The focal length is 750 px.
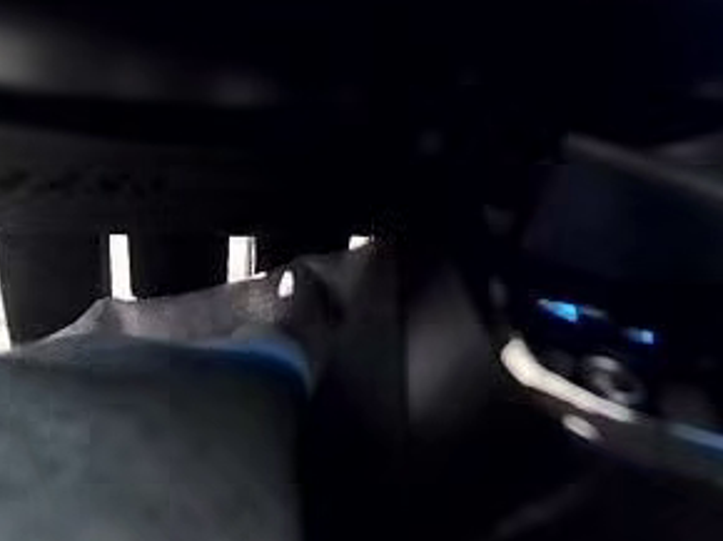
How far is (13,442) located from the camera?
0.069 m

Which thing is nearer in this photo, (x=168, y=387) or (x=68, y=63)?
(x=68, y=63)

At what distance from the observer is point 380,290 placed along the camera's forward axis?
0.255 ft

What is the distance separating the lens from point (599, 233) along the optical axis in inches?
2.82

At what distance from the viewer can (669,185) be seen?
6.9 centimetres

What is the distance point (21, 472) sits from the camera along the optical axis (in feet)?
0.222

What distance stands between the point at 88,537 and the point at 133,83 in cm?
4.1

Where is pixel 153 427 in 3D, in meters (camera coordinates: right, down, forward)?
(-0.022, 0.017, 0.077)

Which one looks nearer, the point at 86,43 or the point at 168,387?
the point at 86,43

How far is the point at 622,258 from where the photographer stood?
2.86 inches

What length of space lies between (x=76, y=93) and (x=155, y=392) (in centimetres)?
3.5

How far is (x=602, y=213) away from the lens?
0.070 m

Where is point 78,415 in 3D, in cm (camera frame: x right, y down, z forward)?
(-2.9, 1.5, 7.4)

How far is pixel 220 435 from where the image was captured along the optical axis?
0.080m

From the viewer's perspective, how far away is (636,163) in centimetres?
6.9

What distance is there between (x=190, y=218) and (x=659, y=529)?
54 mm

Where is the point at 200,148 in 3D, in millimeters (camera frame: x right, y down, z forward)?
(-14, -11, 67)
